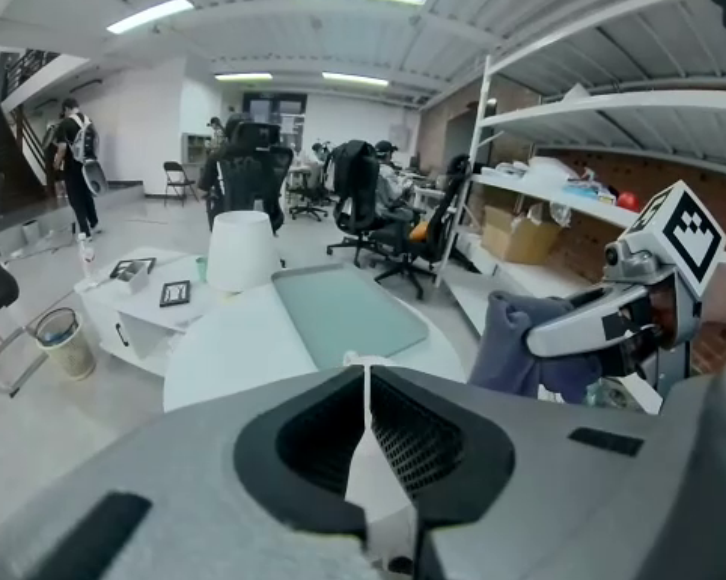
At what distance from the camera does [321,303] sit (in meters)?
0.495

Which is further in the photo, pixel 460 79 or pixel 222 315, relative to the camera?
pixel 460 79

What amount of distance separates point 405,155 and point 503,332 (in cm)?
507.3

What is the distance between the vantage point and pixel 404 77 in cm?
317.0

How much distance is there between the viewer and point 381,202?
1.984 m

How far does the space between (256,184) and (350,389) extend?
1629 millimetres

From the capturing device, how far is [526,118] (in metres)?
0.910

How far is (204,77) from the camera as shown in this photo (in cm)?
271.8

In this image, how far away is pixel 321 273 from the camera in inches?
23.95

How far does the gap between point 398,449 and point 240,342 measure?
356mm

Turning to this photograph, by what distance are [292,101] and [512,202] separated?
478.5cm

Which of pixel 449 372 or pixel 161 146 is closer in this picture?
pixel 449 372

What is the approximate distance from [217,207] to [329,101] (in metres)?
4.065

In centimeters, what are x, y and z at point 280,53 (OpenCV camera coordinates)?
(-152.4, -420.6, 266.5)

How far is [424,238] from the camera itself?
5.530 feet

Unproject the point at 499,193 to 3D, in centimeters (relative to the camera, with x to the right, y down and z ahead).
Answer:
(140.7, -95.3, 198.7)

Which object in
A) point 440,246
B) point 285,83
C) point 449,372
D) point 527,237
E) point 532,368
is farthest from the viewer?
point 285,83

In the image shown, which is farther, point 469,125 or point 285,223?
point 285,223

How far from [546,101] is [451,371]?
2.281 metres

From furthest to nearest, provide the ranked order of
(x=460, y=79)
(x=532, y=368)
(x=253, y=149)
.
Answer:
(x=460, y=79), (x=253, y=149), (x=532, y=368)

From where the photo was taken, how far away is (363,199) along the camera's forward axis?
1.798m

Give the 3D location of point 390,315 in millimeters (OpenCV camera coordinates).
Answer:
(60, 56, 495)

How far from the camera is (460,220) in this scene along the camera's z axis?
5.863ft
